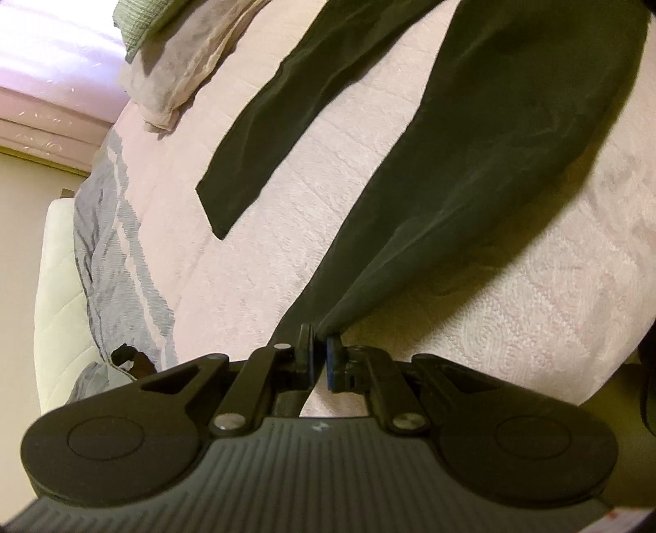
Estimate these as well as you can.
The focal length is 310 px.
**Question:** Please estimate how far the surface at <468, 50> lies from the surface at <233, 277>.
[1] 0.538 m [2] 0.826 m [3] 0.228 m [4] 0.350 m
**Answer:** [4] 0.350 m

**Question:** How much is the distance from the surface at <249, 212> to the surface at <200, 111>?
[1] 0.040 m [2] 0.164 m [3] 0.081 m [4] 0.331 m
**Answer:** [4] 0.331 m

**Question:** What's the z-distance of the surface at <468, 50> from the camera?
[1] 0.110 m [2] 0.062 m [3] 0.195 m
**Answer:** [3] 0.195 m

